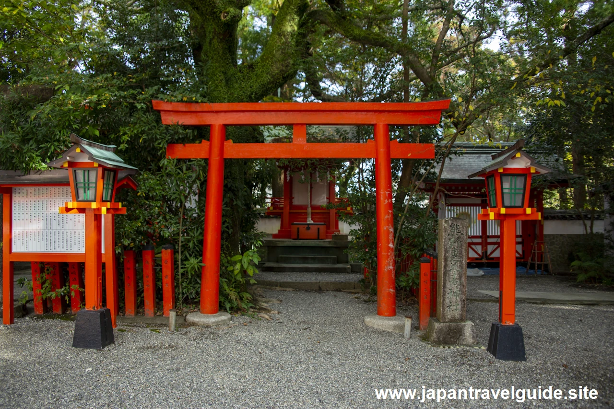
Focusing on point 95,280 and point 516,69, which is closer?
point 95,280

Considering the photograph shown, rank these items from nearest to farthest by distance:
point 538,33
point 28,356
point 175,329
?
1. point 28,356
2. point 175,329
3. point 538,33

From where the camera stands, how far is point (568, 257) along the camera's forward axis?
38.7ft

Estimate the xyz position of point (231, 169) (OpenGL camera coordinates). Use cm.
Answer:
(-127, 59, -678)

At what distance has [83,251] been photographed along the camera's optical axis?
210 inches

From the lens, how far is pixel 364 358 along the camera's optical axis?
448cm

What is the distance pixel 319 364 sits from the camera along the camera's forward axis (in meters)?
4.30

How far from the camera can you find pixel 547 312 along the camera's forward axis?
6.98 metres

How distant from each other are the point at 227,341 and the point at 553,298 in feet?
21.5

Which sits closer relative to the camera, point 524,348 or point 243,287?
point 524,348

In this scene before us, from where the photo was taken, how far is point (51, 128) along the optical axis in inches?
221

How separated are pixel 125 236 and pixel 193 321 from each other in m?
1.50

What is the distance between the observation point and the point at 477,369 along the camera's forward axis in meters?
4.18

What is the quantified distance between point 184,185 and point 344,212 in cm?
352

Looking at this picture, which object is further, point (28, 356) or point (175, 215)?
point (175, 215)

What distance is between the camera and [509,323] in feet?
15.1

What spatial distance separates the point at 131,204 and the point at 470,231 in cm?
981

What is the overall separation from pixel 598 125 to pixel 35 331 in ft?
35.6

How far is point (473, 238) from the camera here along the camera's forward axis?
12.0 metres

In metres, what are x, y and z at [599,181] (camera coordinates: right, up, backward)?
(6.72, 0.53, -9.27)

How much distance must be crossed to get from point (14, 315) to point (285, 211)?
28.8 ft

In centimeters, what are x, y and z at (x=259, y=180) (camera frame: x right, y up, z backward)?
(-103, 52, -873)

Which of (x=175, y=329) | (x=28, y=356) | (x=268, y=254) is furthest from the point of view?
(x=268, y=254)
